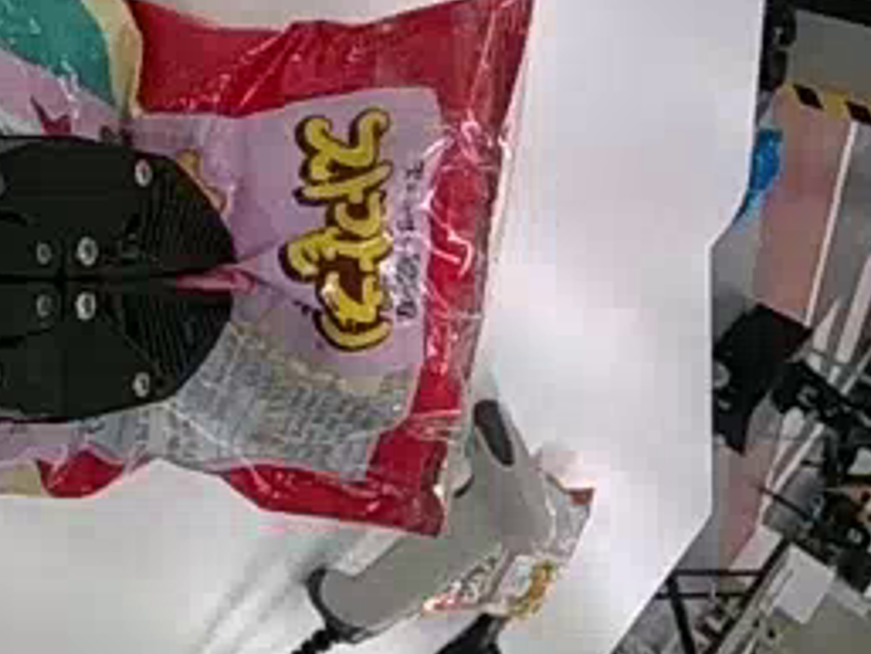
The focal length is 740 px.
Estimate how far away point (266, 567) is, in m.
0.395
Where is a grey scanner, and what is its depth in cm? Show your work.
Location: (499, 516)
Edge pixels: (350, 638), (526, 455)
Apparent span = √((526 - 350)² + (638 - 455)²) = 254 px
Actual span ≈ 14.6 cm
Distance from the camera = focal length · actual span / apparent span = 740 · 14.6 / 254 = 42.5 cm
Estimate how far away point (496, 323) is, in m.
0.453
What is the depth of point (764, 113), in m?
2.489
